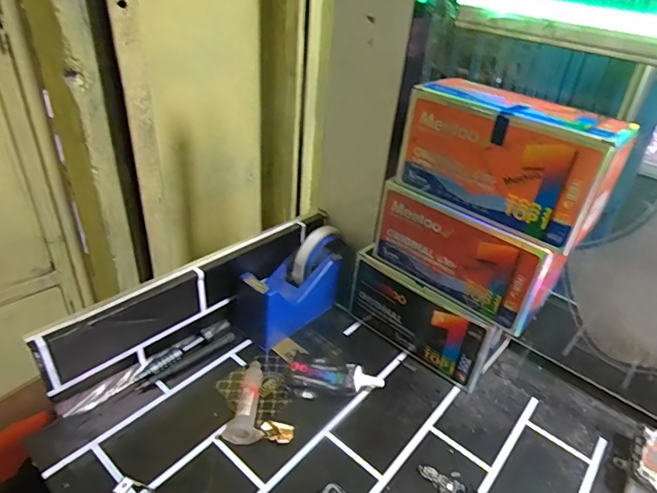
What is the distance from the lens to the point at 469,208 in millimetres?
409

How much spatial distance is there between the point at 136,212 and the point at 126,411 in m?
0.486

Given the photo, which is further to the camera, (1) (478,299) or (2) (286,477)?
(1) (478,299)

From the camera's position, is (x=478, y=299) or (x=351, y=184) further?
(x=351, y=184)

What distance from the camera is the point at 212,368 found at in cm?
48.4

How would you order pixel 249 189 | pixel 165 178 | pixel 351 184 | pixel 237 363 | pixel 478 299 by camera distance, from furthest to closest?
pixel 249 189, pixel 165 178, pixel 351 184, pixel 237 363, pixel 478 299

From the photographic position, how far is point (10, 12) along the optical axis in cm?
79.1

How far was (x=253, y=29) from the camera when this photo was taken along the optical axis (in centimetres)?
95.8

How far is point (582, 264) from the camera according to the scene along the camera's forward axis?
45.0 cm

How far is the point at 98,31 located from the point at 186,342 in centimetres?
57.1

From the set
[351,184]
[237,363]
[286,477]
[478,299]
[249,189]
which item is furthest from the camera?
[249,189]

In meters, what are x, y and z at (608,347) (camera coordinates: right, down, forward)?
(0.293, 0.105, 0.456)

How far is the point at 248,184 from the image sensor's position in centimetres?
105.1

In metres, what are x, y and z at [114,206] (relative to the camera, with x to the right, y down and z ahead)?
(-0.386, -0.072, 0.825)

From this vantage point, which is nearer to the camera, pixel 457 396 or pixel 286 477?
pixel 286 477

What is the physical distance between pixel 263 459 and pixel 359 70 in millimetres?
439

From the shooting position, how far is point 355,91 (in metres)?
0.559

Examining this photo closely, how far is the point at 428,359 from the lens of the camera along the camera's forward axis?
499 mm

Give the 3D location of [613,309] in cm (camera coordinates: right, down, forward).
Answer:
(29.2, 6.5, 44.6)

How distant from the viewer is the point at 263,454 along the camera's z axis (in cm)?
40.7

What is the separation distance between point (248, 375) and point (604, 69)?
69.7cm

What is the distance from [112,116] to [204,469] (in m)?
0.615

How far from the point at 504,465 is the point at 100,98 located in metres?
0.778
